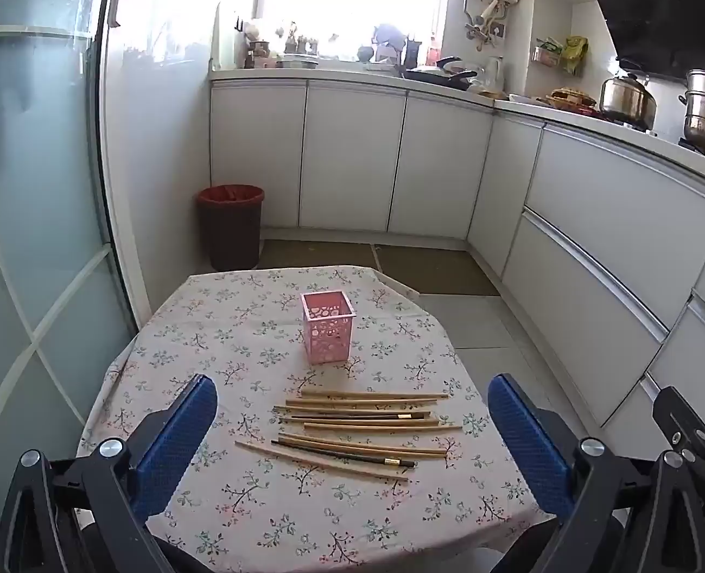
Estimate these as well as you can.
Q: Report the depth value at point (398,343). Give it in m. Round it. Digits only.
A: 0.64
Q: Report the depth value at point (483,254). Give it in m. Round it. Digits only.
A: 1.41
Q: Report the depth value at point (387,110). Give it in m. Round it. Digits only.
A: 1.23
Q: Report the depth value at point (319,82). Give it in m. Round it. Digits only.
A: 1.15
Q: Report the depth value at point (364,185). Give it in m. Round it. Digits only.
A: 1.41
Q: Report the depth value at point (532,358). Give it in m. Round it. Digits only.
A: 1.01
